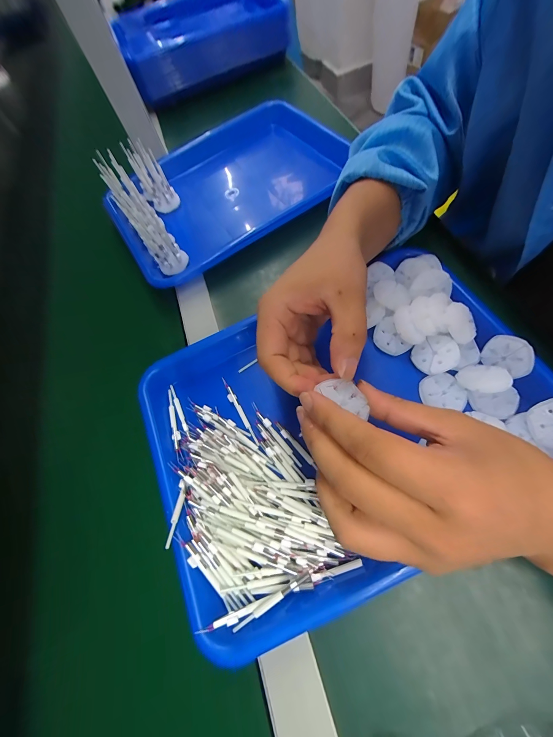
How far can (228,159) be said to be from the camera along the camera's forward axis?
476mm

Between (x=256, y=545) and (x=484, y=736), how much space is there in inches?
6.98

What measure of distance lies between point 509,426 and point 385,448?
166 millimetres

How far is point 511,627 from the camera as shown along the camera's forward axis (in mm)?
198

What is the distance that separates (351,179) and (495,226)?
14.0cm

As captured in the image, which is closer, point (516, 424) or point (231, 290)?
point (516, 424)

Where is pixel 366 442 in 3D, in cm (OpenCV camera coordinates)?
(4.5, 3.7, 14.4)

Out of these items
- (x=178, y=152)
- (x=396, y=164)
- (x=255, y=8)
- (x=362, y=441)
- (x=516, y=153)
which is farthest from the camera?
(x=255, y=8)

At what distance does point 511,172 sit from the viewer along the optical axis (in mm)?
226

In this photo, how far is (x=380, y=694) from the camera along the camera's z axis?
0.191 metres

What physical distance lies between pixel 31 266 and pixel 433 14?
7.354ft

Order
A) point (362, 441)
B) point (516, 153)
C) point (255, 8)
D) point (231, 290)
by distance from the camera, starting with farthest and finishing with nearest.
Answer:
point (255, 8)
point (231, 290)
point (516, 153)
point (362, 441)

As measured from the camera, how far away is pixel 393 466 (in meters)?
0.140

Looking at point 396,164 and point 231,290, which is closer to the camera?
point 396,164

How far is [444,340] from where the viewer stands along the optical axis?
261 mm

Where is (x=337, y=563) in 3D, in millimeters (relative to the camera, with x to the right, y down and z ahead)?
(46, 146, 214)

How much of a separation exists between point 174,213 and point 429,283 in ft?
1.184

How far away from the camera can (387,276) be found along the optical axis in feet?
0.976

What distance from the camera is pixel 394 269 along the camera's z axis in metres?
0.304

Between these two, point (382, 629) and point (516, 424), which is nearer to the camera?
point (382, 629)

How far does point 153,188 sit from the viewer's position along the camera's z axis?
1.349ft

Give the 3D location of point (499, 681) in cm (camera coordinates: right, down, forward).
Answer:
(14.5, 20.4, 18.6)

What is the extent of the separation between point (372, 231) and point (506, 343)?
14.9 cm
